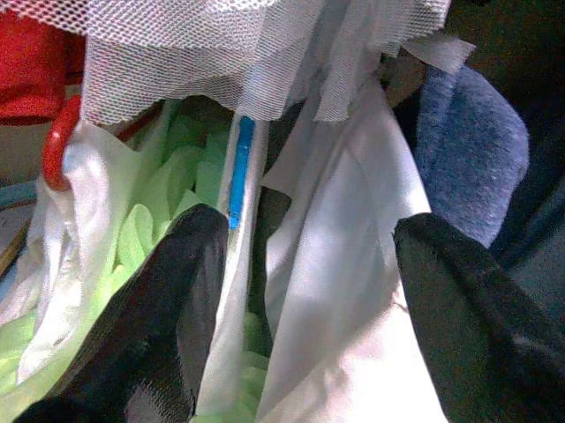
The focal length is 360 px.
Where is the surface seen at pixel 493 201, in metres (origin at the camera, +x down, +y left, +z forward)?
(-0.003, -0.079, 0.132)

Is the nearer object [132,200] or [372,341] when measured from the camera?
[372,341]

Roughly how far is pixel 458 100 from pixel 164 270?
5.65 inches

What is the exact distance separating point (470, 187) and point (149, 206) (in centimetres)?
18.9

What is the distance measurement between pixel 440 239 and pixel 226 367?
203 millimetres

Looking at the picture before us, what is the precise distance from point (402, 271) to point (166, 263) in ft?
0.217

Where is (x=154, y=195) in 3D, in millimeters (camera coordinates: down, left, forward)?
(-9, 87, 244)

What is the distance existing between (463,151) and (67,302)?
215 mm

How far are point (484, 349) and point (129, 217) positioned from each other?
201mm

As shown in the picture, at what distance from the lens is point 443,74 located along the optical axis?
161 mm

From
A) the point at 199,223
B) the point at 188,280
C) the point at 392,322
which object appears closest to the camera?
the point at 188,280

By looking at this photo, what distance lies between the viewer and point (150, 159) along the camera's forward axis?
249 millimetres

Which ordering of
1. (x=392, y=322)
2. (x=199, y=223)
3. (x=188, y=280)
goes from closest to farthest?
(x=188, y=280) → (x=199, y=223) → (x=392, y=322)

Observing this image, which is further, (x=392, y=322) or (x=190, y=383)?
(x=392, y=322)

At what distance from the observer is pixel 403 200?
15.0 centimetres

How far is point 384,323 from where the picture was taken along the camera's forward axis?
11.8 cm

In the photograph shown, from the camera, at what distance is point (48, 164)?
0.414 ft

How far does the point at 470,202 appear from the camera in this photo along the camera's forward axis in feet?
0.453

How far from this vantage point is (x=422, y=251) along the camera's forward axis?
0.278 ft

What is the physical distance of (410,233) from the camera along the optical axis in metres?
0.093

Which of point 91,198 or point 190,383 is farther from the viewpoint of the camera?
point 91,198

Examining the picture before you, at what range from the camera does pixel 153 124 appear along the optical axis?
26.1 centimetres

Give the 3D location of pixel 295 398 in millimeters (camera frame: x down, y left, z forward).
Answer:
(80, -6, 149)
